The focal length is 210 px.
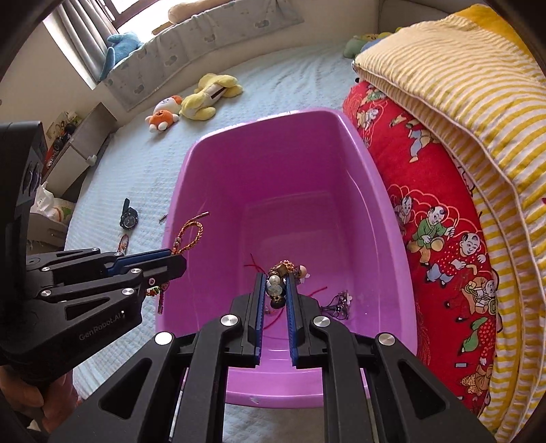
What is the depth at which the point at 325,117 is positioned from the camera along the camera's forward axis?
0.888 feet

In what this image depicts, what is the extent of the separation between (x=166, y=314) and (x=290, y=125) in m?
0.305

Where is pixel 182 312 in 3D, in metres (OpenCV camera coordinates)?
(-0.111, 0.096, 0.221)

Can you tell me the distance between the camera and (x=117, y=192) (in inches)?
25.33

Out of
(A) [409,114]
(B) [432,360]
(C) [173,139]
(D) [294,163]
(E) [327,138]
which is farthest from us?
(C) [173,139]

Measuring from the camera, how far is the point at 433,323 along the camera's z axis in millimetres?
147

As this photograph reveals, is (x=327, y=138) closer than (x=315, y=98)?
Yes

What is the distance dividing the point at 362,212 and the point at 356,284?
132mm

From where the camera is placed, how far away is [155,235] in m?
0.492

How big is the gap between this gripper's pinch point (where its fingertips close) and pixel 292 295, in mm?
31

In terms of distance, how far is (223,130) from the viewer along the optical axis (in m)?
0.298

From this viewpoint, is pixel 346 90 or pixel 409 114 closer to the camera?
pixel 409 114

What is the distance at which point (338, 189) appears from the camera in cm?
36.4

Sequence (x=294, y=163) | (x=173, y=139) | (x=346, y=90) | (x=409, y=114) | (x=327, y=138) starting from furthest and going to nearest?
(x=173, y=139) > (x=346, y=90) > (x=294, y=163) > (x=327, y=138) > (x=409, y=114)

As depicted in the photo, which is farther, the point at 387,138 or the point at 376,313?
the point at 387,138

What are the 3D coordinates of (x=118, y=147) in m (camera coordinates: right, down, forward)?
(-0.854, -0.469, 0.843)

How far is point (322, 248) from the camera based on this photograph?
1.228 feet

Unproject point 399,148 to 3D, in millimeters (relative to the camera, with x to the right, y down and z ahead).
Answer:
(158, -107, 216)

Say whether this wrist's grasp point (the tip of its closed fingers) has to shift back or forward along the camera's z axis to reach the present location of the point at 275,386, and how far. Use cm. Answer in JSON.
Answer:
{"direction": "forward", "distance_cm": 3.1}

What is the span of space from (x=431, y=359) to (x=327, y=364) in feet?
0.575

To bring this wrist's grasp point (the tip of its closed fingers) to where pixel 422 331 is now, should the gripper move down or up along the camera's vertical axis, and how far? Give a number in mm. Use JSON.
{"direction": "down", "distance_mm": 64}

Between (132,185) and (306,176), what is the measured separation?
2.070ft

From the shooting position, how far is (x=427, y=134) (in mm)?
181

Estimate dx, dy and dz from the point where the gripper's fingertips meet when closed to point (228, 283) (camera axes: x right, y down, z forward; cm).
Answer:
(-8.1, 5.0, 22.2)

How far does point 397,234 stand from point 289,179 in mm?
262

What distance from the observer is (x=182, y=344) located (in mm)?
67

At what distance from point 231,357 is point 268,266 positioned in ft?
1.051
